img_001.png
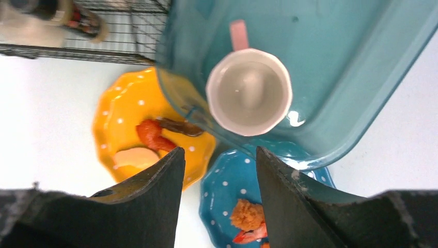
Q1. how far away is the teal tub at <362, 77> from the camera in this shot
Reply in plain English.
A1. From where the picture was taken, the teal tub at <362, 77> is about 11.8 inches away.

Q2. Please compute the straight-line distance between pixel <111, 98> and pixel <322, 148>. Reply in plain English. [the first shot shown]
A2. The distance of pixel <111, 98> from pixel <322, 148> is about 12.8 inches.

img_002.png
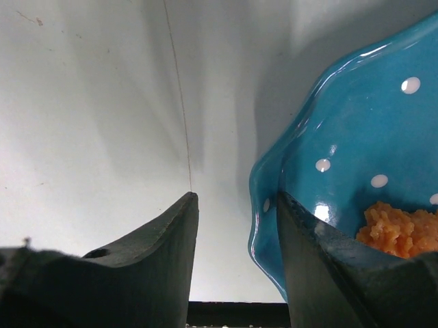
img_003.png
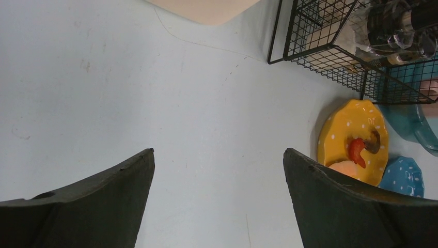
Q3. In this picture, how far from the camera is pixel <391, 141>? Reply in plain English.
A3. Looking through the camera, pixel <391, 141> is about 19.8 inches away.

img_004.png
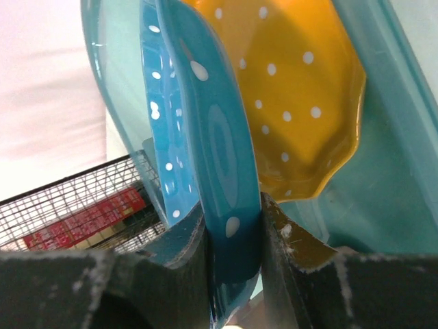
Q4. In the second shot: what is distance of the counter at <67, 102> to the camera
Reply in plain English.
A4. The range from the camera to the counter at <67, 102> is 5.6 inches.

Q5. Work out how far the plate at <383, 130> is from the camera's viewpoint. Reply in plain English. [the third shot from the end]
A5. The camera's distance to the plate at <383, 130> comes out to 4.8 inches.

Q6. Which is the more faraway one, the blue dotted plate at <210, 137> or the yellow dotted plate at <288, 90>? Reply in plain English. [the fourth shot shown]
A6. Between the blue dotted plate at <210, 137> and the yellow dotted plate at <288, 90>, the object deeper in the scene is the yellow dotted plate.

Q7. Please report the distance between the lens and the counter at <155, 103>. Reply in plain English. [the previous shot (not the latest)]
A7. Measured from the camera, the counter at <155, 103> is 10.9 inches away.

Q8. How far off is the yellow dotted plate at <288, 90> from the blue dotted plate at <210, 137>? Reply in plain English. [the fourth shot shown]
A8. The Euclidean distance from the blue dotted plate at <210, 137> to the yellow dotted plate at <288, 90> measures 4.9 inches.

